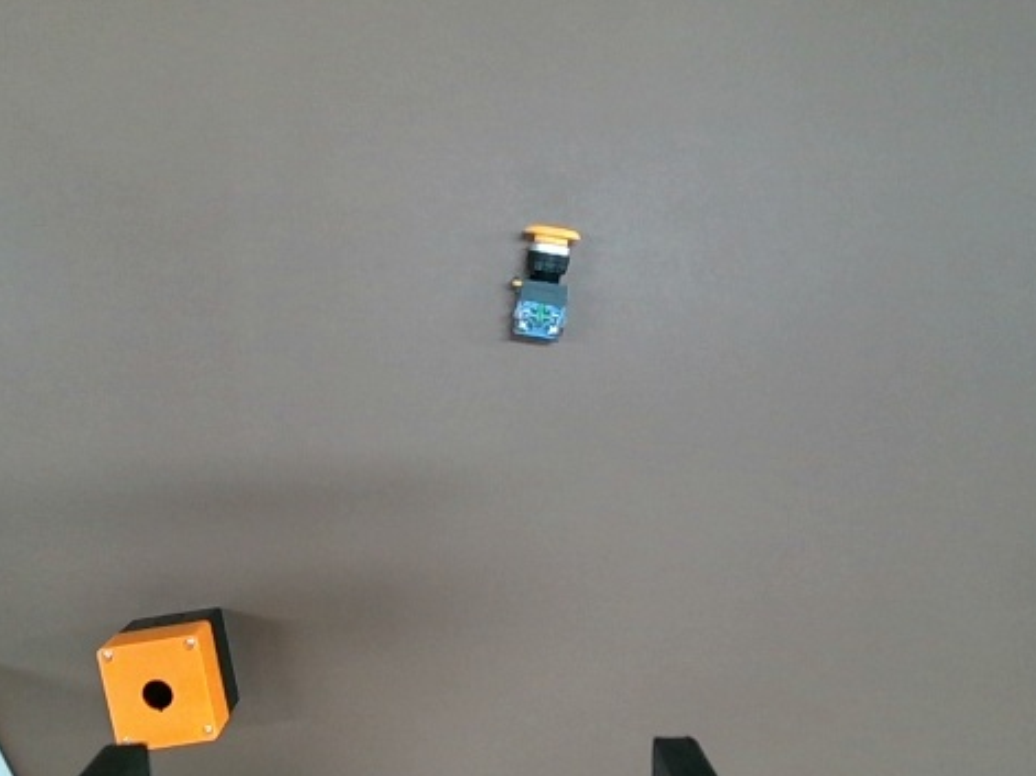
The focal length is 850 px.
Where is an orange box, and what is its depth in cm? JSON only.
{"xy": [168, 667], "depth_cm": 58.6}
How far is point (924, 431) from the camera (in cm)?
62.9
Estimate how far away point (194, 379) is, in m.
0.62
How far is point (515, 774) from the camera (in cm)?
66.4
